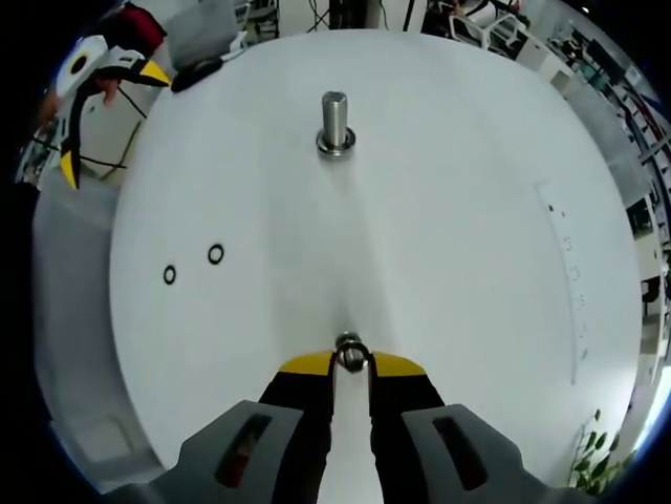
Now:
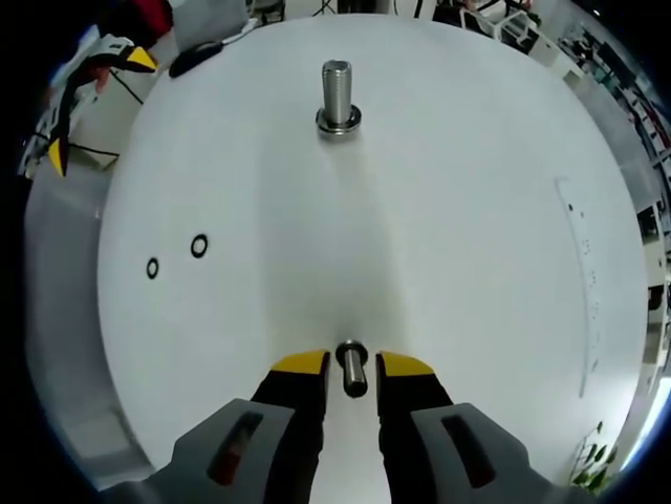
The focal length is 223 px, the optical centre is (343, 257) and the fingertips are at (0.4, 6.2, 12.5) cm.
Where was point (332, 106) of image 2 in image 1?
[331, 131]
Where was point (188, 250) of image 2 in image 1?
[206, 258]
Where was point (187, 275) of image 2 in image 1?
[202, 282]
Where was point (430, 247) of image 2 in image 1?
[415, 251]
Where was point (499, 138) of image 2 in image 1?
[480, 146]
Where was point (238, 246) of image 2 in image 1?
[250, 254]
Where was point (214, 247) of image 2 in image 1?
[227, 255]
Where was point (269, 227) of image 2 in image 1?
[277, 237]
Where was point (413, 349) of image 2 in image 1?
[402, 347]
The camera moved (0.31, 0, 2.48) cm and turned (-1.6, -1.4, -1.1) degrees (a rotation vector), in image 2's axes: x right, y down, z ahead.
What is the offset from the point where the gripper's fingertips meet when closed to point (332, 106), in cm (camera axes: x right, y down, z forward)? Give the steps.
In image 1: (331, 131)
Lens distortion: too large to triangulate
Estimated depth ~ 13.2 cm
Right of the camera ~ -0.8 cm
Down from the camera ~ -10.7 cm
Offset = (right, down, depth) - fingertips = (-0.8, -10.7, 13.2) - (0.4, 6.2, 12.5) = (-1.2, -16.9, 0.7) cm
Would the fingertips close on that exact spot? no
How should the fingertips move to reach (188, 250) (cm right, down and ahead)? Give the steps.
In image 1: (206, 258)
Lens distortion: too large to triangulate
Estimated depth ~ 14.6 cm
Right of the camera ~ -12.3 cm
Down from the camera ~ -0.5 cm
Offset = (right, down, depth) - fingertips = (-12.3, -0.5, 14.6) - (0.4, 6.2, 12.5) = (-12.7, -6.7, 2.1) cm
Would the fingertips close on that exact spot? no
